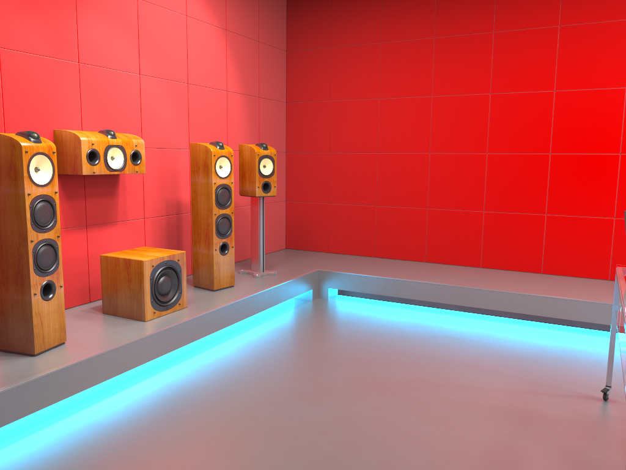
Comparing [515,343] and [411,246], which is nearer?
[515,343]

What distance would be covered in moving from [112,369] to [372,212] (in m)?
3.09

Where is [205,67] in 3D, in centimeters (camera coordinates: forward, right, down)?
(435, -86, -134)

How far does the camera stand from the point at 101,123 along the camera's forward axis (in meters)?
3.48

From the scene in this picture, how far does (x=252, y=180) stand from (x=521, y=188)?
226 centimetres

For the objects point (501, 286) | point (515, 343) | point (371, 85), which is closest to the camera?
point (515, 343)

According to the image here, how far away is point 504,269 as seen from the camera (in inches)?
185

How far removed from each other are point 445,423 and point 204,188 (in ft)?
7.31

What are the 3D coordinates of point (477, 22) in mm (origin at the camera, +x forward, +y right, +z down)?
(4564, 1387, -1788)

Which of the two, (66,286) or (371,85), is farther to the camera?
(371,85)

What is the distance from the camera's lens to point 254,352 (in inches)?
132

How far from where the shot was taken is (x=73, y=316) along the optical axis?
3.20 metres

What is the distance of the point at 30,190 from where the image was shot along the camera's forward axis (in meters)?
2.48

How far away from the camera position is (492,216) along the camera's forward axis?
470 centimetres

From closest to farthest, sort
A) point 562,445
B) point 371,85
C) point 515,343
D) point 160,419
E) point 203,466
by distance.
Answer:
point 203,466, point 562,445, point 160,419, point 515,343, point 371,85

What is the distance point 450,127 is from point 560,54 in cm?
102

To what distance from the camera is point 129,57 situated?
3.65 m

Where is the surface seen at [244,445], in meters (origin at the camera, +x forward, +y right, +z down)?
(2.26, -0.29, 0.88)

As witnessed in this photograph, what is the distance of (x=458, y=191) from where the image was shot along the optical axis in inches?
189

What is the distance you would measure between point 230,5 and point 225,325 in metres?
2.74

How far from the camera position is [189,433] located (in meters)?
2.36

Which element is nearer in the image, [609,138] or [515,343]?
[515,343]

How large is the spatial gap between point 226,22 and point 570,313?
3.51 meters
